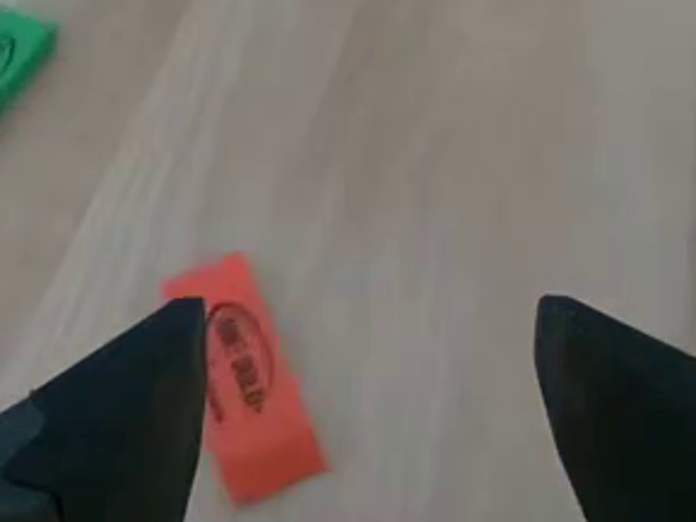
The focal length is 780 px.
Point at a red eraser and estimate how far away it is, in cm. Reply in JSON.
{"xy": [239, 407], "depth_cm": 15.6}
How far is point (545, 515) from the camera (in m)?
0.15
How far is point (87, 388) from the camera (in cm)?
7.7
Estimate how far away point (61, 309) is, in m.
0.17
